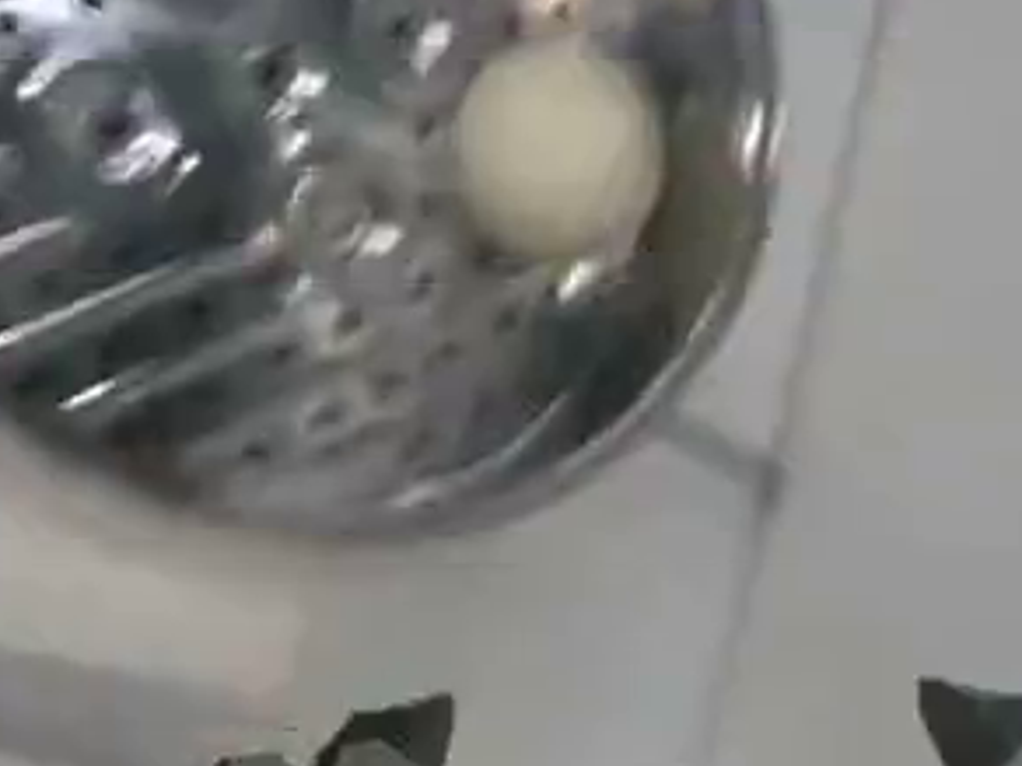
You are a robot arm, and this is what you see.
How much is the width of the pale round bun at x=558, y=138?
Just about 66 mm.

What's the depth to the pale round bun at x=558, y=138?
366 mm.

